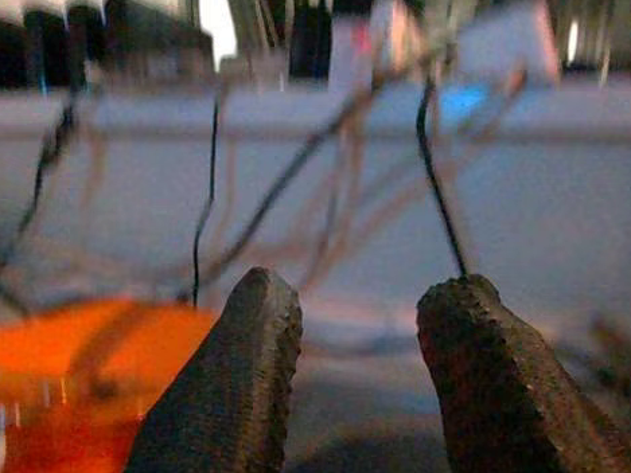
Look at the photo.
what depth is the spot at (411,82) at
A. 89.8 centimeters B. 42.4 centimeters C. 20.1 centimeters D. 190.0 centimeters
B.
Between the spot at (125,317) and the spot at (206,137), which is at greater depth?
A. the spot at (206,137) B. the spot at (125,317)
A.
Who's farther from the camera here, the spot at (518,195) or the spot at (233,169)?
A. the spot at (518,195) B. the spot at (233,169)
B.
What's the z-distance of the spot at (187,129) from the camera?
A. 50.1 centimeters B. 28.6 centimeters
A.
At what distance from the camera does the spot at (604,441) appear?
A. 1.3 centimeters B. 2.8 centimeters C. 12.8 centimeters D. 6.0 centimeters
D.
